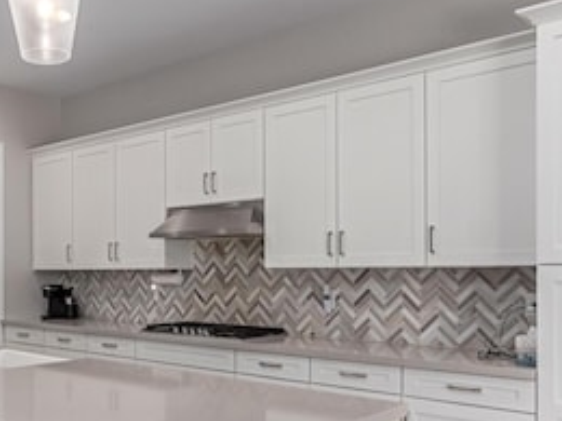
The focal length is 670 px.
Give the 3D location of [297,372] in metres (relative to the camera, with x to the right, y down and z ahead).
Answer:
(0.07, 0.89, 3.64)

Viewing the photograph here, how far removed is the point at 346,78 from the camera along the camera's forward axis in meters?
3.90

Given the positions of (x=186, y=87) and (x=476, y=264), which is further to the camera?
(x=186, y=87)

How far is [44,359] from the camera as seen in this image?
2.89 meters

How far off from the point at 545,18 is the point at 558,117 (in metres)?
0.43

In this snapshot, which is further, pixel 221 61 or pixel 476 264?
pixel 221 61

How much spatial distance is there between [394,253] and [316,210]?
0.55m

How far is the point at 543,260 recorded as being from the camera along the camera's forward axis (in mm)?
3069

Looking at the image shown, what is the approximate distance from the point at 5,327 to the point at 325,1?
11.6ft

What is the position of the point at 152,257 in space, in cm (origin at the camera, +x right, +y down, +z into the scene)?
(-95, 35, 479)

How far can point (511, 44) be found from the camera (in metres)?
3.42

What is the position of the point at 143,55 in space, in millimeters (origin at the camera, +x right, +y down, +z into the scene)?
(-1033, -1143, 4932)

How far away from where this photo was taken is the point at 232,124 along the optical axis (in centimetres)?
442

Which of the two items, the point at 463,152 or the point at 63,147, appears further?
the point at 63,147

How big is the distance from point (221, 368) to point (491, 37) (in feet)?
7.63

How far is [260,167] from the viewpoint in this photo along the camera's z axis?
4266 mm

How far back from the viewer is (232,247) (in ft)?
15.6

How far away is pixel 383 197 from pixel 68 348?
8.67 feet

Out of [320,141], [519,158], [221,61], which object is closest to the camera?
[519,158]

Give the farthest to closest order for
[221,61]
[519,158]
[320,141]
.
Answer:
[221,61]
[320,141]
[519,158]

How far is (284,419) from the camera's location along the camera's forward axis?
5.92 ft

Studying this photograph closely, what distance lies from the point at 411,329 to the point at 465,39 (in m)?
1.60

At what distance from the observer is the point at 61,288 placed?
565 centimetres
